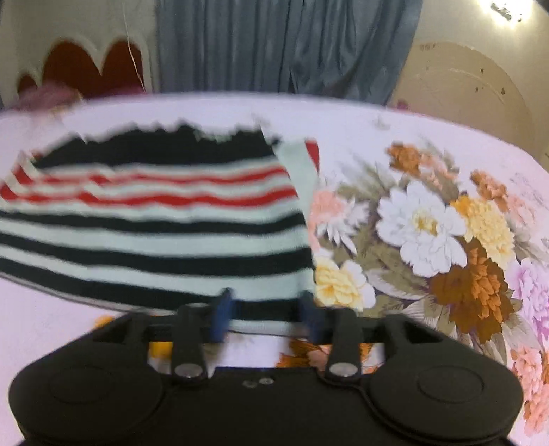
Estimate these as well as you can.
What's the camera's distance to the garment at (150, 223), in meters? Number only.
0.217

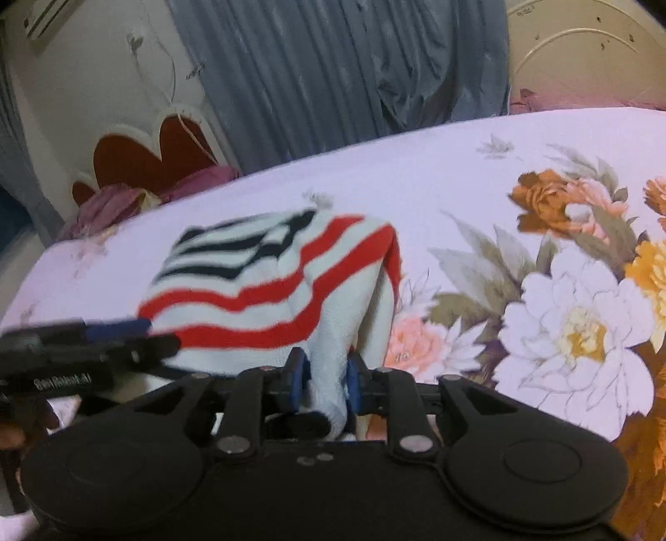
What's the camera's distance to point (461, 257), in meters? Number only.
0.218

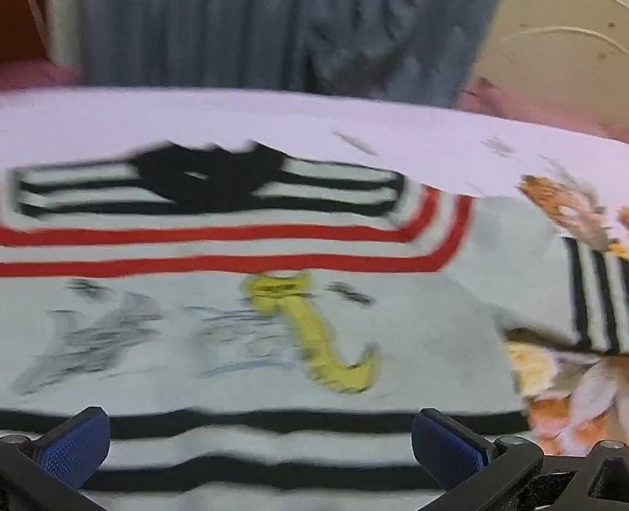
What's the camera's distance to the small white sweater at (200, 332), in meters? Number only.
0.292

